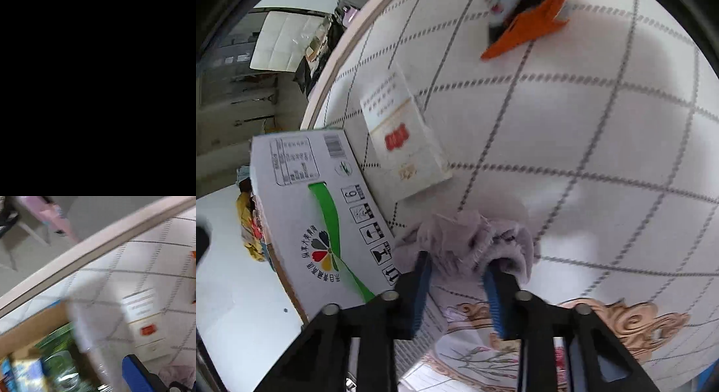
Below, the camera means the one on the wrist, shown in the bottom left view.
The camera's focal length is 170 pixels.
Distance from camera: which is greater, the spot at pixel x=18, y=340 or the spot at pixel x=18, y=272?
=> spot at pixel x=18, y=272
Kindly provide the distance between the spot at pixel x=20, y=348 and the spot at pixel x=165, y=302. Use centimeters. Leave out the unit.
=> 27.9
How far does the camera sit from the checked worktop seen at x=175, y=251? Use centimeters. Leave out the unit.
=> 26.6
Seen from the camera, which is farther off, the spot at pixel x=54, y=313 or the spot at pixel x=133, y=333?
=> spot at pixel x=133, y=333
The spot at pixel x=20, y=348 further away than the spot at pixel x=191, y=326?
=> yes
For the log: distance between the checked worktop seen at x=175, y=251 and the spot at pixel x=54, y=313? Use centimeters. Leave out the unit.
=> 22.4
What's the camera depth reading for the spot at pixel x=165, y=302? Use centimeters. Leave out the unit.
=> 25.9
Give an estimate of the distance between the spot at pixel x=18, y=272 and the spot at pixel x=133, y=333. Use centimeters. Leave out the unit.
=> 120.0
